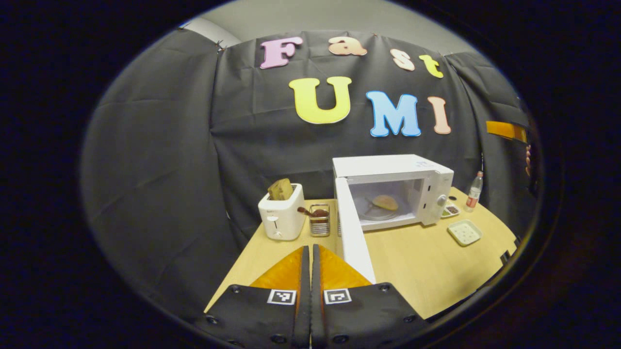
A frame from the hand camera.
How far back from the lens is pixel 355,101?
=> 739 mm
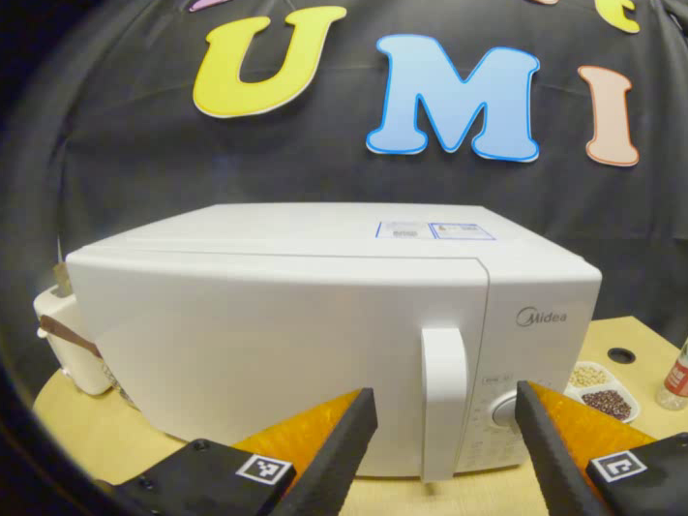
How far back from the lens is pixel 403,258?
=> 170 mm
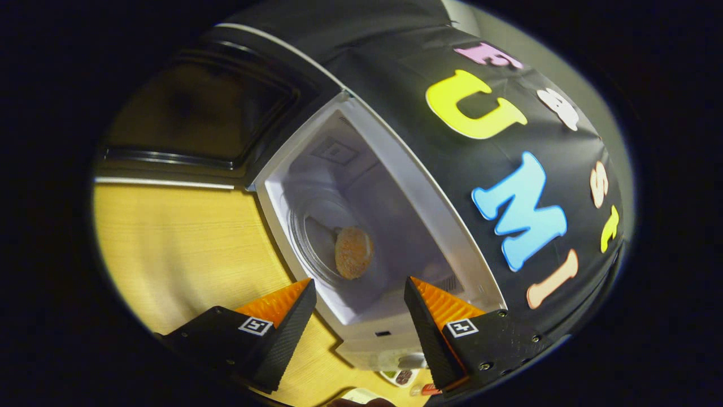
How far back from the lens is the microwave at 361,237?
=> 313 mm
